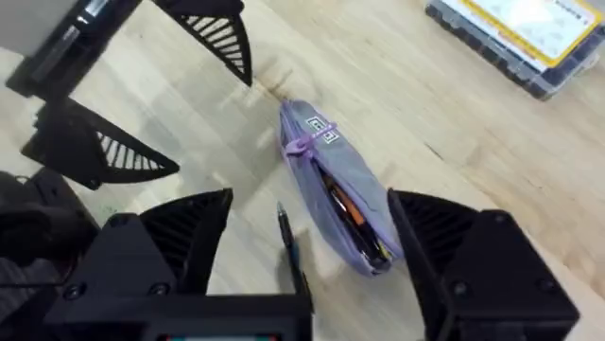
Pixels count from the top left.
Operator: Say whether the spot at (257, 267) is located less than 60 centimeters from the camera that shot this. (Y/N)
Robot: Y
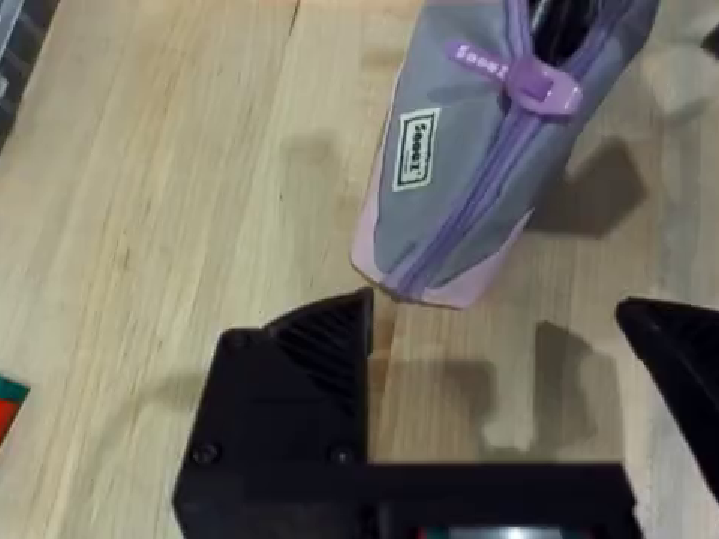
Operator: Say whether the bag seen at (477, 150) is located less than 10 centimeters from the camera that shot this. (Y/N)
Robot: N
